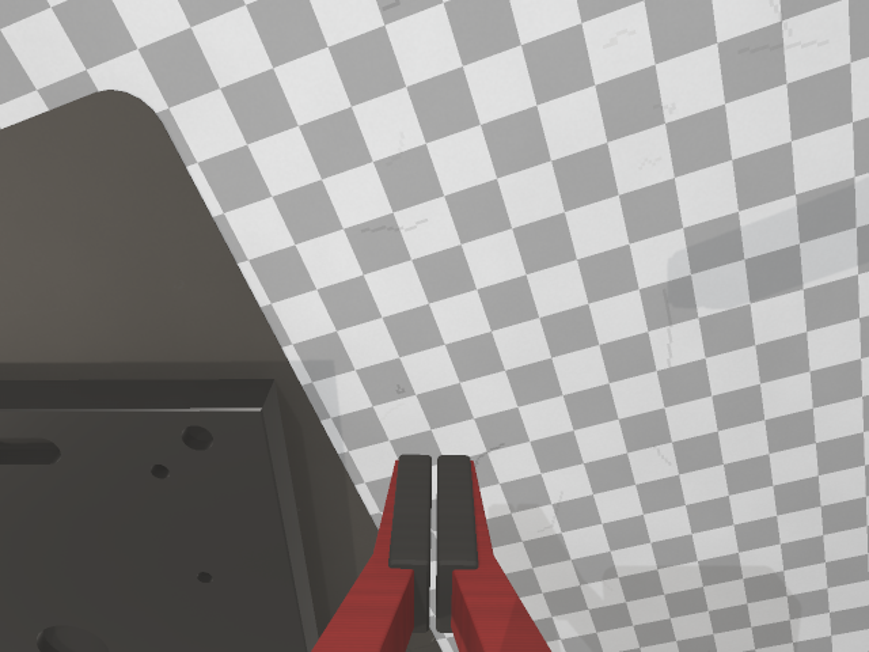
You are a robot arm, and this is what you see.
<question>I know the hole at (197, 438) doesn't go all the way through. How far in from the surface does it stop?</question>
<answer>about 0.4 centimetres</answer>
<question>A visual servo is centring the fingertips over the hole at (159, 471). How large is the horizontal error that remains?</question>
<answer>about 8.1 centimetres</answer>
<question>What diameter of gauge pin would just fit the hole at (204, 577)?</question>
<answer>about 0.5 centimetres</answer>
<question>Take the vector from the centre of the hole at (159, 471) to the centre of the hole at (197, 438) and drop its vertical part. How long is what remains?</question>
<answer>about 1.7 centimetres</answer>
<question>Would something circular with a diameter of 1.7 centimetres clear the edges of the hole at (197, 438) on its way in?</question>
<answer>no</answer>
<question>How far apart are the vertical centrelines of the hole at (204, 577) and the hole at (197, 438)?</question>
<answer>about 5.4 centimetres</answer>
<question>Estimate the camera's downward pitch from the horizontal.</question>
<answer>about 61 degrees</answer>
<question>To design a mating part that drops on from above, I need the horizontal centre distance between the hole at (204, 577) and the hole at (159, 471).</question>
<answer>about 4.2 centimetres</answer>
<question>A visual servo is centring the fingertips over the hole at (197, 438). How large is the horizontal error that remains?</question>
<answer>about 6.5 centimetres</answer>
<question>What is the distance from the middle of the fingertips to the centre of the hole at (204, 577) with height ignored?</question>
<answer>about 10.0 centimetres</answer>
